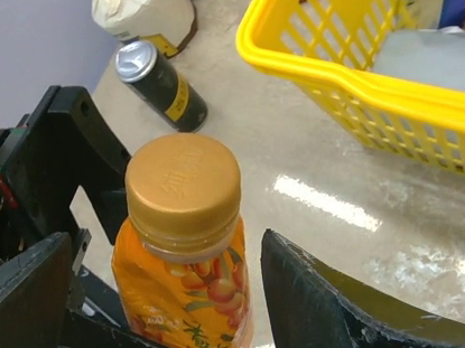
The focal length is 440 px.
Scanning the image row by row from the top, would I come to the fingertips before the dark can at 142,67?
no
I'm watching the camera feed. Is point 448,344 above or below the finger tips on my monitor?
below
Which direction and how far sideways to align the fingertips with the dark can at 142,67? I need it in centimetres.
2.7 cm left
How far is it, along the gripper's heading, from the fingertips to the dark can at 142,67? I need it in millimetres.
337 mm
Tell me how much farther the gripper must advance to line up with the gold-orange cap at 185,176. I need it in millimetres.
17 mm
